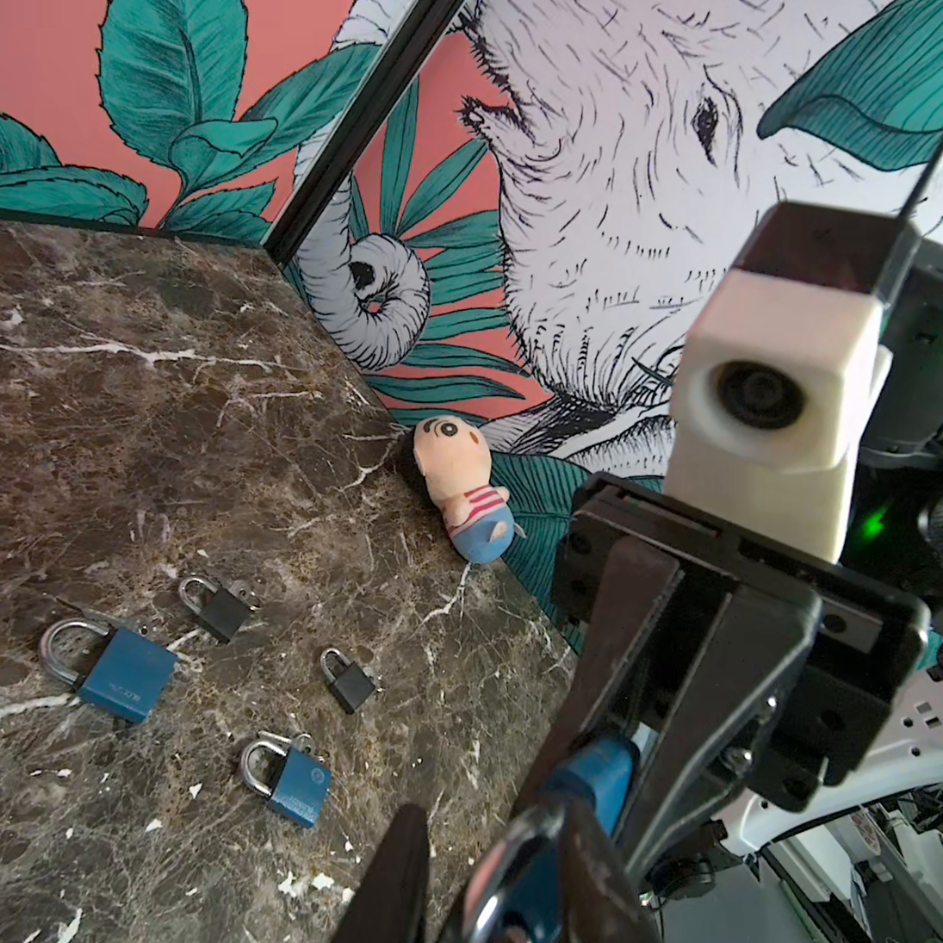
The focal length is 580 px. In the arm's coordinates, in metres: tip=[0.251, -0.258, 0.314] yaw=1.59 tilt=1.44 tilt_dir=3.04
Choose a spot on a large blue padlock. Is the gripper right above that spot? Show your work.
Large blue padlock: pixel (121, 674)
Going straight down, the gripper lands at: (480, 833)
Error right in the image ≈ -0.036 m
Error up in the image ≈ 0.177 m
Image right, in the arm's axes = (cos(yaw), sin(yaw)) = (cos(1.59), sin(1.59)) = (-0.019, 1.000)
Image up, in the arm's axes = (-sin(yaw), cos(yaw)) = (-1.000, -0.019)
Move = error right × image right + error up × image up = -0.036 × (-0.019, 1.000) + 0.177 × (-1.000, -0.019) = (-0.176, -0.039) m
Goal = tip + move = (0.251, -0.258) + (-0.176, -0.039) = (0.075, -0.297) m
Distance to move = √((-0.176)² + (-0.039)²) = 0.180 m
Lined up (within 0.02 m)? 0.180 ≥ 0.02, so no
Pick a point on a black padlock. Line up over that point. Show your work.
Black padlock: pixel (218, 613)
Going straight down, the gripper lands at: (480, 833)
Error right in the image ≈ 0.001 m
Error up in the image ≈ 0.246 m
Image right, in the arm's axes = (cos(yaw), sin(yaw)) = (cos(1.59), sin(1.59)) = (-0.019, 1.000)
Image up, in the arm's axes = (-sin(yaw), cos(yaw)) = (-1.000, -0.019)
Move = error right × image right + error up × image up = 0.001 × (-0.019, 1.000) + 0.246 × (-1.000, -0.019) = (-0.246, -0.004) m
Goal = tip + move = (0.251, -0.258) + (-0.246, -0.004) = (0.005, -0.262) m
Distance to move = √((-0.246)² + (-0.004)²) = 0.246 m
Lined up before moving (within 0.02 m)? 0.246 ≥ 0.02, so no
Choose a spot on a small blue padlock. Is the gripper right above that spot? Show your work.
Small blue padlock: pixel (295, 787)
Going straight down, the gripper lands at: (480, 833)
Error right in the image ≈ 0.091 m (measured parallel to the ground, though from here the point appears left of the landing spot)
Error up in the image ≈ 0.158 m
Image right, in the arm's axes = (cos(yaw), sin(yaw)) = (cos(1.59), sin(1.59)) = (-0.019, 1.000)
Image up, in the arm's axes = (-sin(yaw), cos(yaw)) = (-1.000, -0.019)
Move = error right × image right + error up × image up = 0.091 × (-0.019, 1.000) + 0.158 × (-1.000, -0.019) = (-0.160, 0.088) m
Goal = tip + move = (0.251, -0.258) + (-0.160, 0.088) = (0.091, -0.170) m
Distance to move = √((-0.160)² + 0.088²) = 0.183 m
Lined up (within 0.02 m)? 0.183 ≥ 0.02, so no
